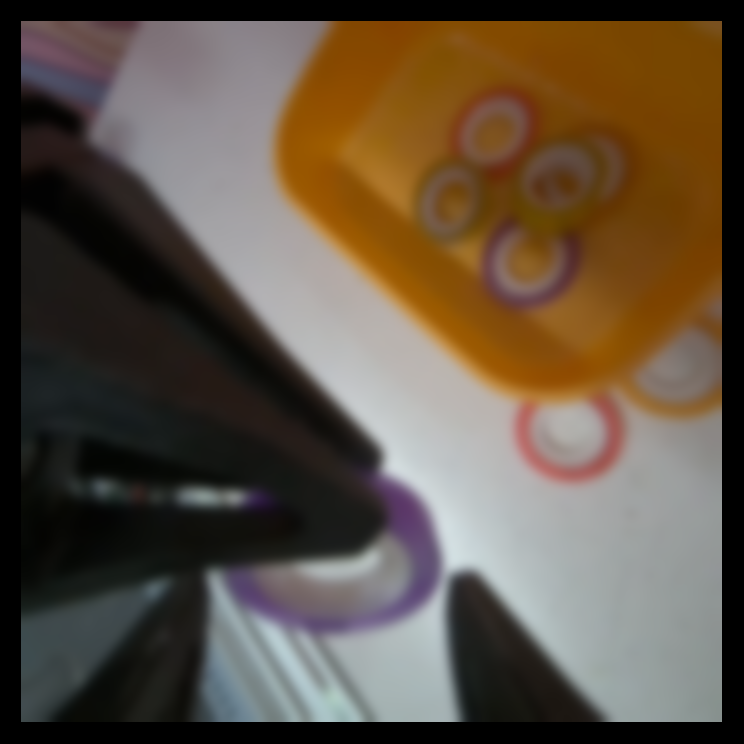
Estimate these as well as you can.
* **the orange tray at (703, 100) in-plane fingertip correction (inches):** right 6.6 / up 4.4
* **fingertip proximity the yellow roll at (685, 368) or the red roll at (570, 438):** red roll
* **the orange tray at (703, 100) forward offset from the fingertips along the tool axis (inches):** 6.1
